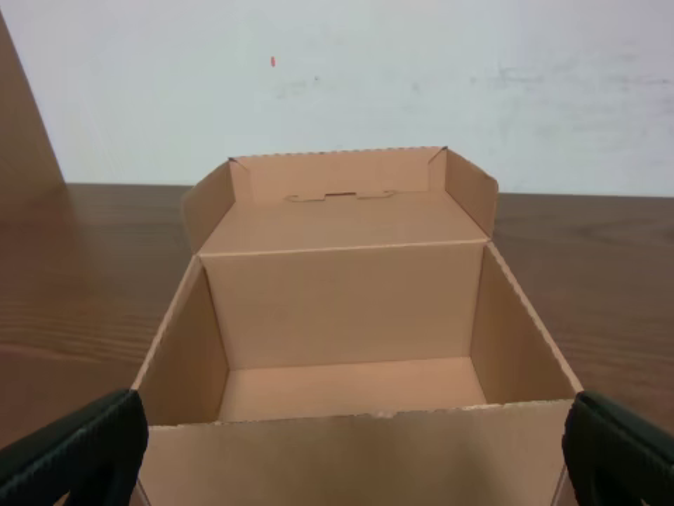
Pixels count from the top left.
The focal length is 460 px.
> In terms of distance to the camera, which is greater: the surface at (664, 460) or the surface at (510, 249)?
surface at (510, 249)
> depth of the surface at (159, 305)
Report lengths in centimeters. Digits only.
42.3
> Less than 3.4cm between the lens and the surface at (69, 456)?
no
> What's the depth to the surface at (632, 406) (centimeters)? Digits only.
29.3
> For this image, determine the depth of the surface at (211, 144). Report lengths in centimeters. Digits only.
63.6
